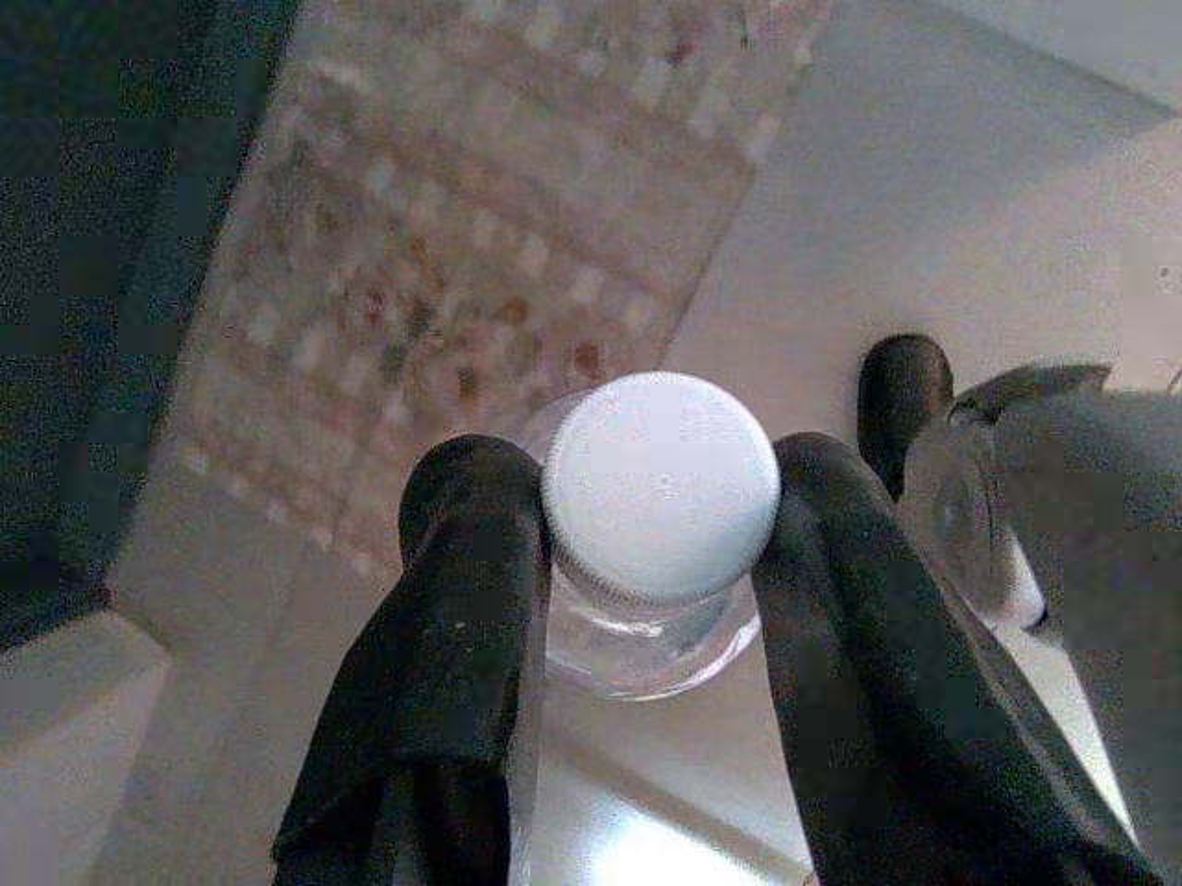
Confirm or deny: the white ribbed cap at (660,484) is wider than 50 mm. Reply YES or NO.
NO
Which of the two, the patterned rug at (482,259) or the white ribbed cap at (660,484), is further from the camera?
The patterned rug is the farther one.
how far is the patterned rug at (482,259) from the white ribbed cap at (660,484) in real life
About 0.603 m apart.
